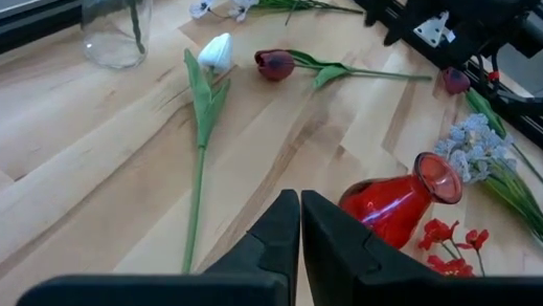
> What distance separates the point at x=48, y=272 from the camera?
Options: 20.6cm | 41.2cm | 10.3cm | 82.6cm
20.6cm
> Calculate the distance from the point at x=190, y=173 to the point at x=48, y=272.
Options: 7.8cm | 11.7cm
11.7cm
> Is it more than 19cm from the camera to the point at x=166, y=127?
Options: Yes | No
Yes
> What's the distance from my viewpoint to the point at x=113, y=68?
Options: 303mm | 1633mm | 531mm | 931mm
303mm
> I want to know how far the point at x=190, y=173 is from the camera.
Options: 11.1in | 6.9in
11.1in
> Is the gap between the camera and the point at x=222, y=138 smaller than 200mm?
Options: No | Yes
No
